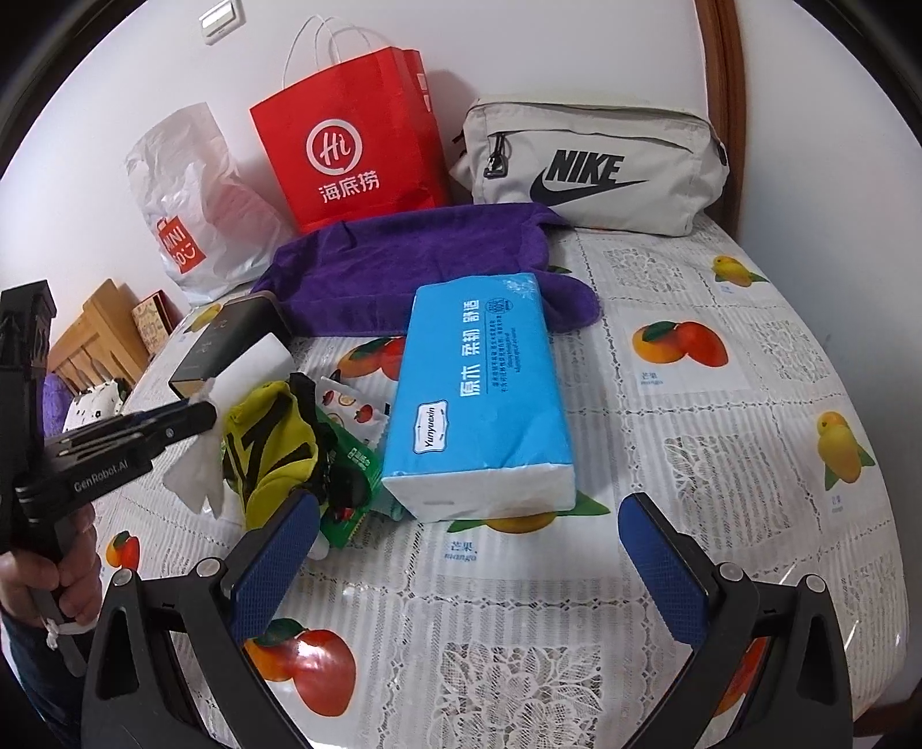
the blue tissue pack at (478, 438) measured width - 8.3 cm
